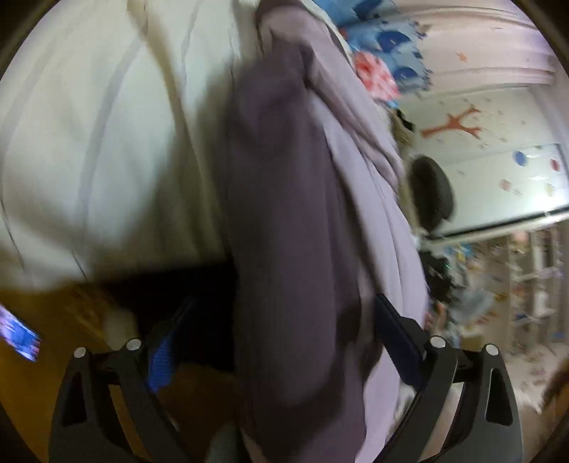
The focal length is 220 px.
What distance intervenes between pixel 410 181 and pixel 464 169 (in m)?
1.159

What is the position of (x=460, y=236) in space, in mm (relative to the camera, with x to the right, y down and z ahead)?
(1387, -13, 1346)

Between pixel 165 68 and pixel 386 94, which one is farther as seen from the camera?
pixel 386 94

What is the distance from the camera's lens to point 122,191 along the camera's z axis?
8.2cm

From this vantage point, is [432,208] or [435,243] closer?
[432,208]

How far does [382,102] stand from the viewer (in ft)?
3.352

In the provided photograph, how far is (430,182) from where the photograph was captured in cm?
69.6

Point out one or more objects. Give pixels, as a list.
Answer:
- blue patterned quilt (388,39)
- cream bedsheet (100,142)
- large purple garment (292,232)

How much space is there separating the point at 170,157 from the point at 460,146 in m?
2.086

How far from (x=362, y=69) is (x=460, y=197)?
1.272 m

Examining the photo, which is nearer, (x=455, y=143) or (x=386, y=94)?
(x=386, y=94)

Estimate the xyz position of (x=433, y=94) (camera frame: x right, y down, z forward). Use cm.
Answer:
(132.0, -128.0, 131.1)

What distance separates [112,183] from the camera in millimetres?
75

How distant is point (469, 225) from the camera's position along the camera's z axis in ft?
4.251

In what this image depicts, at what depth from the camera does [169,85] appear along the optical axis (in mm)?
84

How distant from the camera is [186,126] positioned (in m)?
0.098

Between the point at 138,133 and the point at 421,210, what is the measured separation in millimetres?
918

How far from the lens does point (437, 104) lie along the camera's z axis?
138.0 cm
